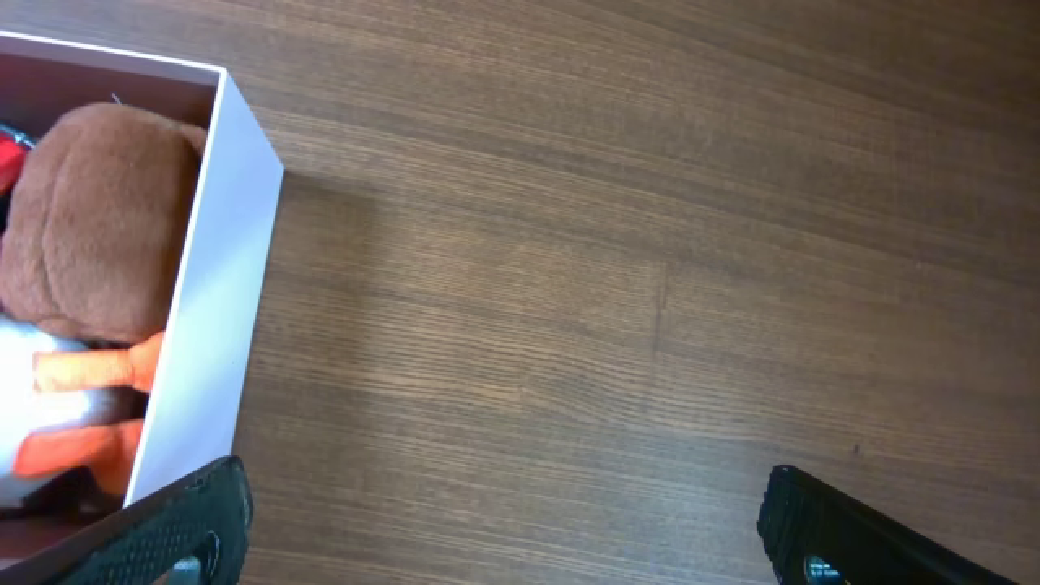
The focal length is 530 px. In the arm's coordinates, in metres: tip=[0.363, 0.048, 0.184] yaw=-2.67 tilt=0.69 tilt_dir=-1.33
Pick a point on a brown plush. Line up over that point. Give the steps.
Brown plush: at (109, 171)
Spot straight below the gripper: (448, 441)
Error right in the image ~ -0.141 m
Error up in the image ~ 0.104 m
Image right, in the arm's axes = (cos(yaw), sin(yaw)) = (cos(-2.67), sin(-2.67)) = (-0.891, -0.454)
Image up, in the arm's axes = (-sin(yaw), cos(yaw)) = (0.454, -0.891)
Move = error right * image right + error up * image up = -0.141 * (-0.891, -0.454) + 0.104 * (0.454, -0.891) = (0.173, -0.029) m
New position = tip + move = (0.363, 0.048) + (0.173, -0.029) = (0.536, 0.019) m
Length of the move = sqrt(0.173**2 + (-0.029)**2) = 0.175 m
Lined up before the move (within 0.02 m)? 0.175 >= 0.02, so no
